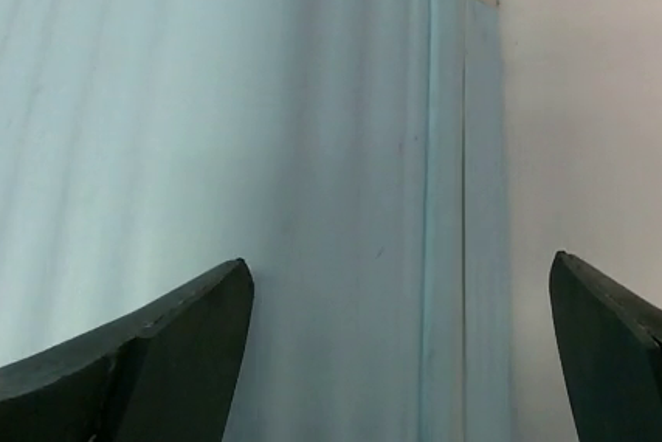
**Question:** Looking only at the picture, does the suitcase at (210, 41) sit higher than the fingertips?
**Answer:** yes

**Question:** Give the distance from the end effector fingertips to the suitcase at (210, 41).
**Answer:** roughly 8.8 cm

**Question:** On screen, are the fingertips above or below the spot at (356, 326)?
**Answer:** above

